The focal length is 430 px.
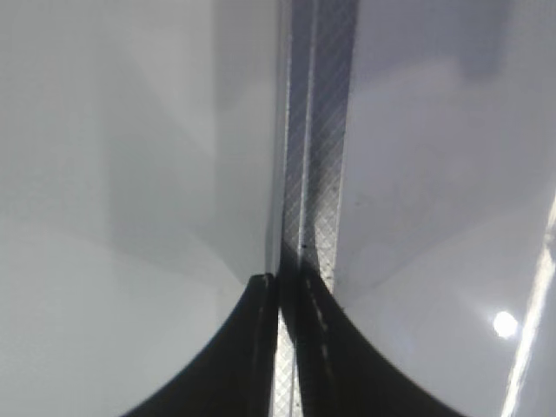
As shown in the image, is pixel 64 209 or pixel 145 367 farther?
pixel 145 367

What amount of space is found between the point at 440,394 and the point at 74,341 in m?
0.13

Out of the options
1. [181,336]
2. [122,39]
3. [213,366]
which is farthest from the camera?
[181,336]

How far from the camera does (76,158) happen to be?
115 millimetres

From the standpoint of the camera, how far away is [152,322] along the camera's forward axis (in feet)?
0.44

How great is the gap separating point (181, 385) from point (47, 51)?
8.6 centimetres

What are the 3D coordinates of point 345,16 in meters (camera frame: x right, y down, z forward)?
(0.017, -0.045, 0.109)

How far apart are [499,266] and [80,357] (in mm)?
138

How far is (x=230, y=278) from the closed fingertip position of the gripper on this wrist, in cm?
2.4

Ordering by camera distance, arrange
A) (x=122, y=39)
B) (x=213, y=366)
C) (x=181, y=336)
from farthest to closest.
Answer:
1. (x=181, y=336)
2. (x=122, y=39)
3. (x=213, y=366)

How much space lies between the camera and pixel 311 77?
113mm

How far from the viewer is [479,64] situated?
0.12 metres

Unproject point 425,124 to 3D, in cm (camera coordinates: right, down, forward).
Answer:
(4.2, -2.0, 12.1)

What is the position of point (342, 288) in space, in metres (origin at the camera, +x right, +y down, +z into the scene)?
(0.021, 0.030, 0.136)

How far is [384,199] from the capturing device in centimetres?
12.8

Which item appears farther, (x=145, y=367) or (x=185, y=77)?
(x=145, y=367)

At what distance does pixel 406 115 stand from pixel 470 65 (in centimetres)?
2.1

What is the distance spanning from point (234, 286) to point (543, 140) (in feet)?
0.34

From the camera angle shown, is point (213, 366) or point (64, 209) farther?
point (64, 209)

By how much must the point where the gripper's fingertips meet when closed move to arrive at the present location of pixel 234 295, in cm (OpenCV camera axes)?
(-1.7, -0.3, 1.6)

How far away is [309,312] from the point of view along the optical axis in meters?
0.09

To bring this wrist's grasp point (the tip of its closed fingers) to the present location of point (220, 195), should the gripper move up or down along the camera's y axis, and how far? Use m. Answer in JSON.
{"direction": "up", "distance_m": 0.035}

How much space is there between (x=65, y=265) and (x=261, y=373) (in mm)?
80

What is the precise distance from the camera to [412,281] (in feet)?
0.46

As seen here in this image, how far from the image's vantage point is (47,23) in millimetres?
104

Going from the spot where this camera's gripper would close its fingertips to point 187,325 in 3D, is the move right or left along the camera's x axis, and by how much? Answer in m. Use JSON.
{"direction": "left", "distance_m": 0.032}

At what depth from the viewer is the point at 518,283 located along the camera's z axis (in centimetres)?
14.5
